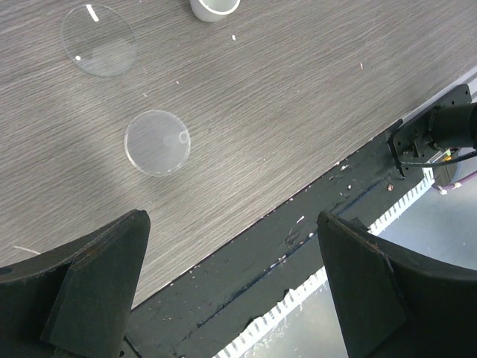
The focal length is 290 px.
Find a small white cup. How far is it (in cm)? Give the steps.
Location: (207, 10)
Edges: (192, 11), (234, 11)
Size in the image = 234 - 192 = 42 px
True size ≈ 4.0 cm
Distance from the camera = focal length × true size / size in the image = 290 × 4.0 / 42 = 27.6 cm
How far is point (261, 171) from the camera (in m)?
0.34
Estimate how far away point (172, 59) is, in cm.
28.4
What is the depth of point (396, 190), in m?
0.43
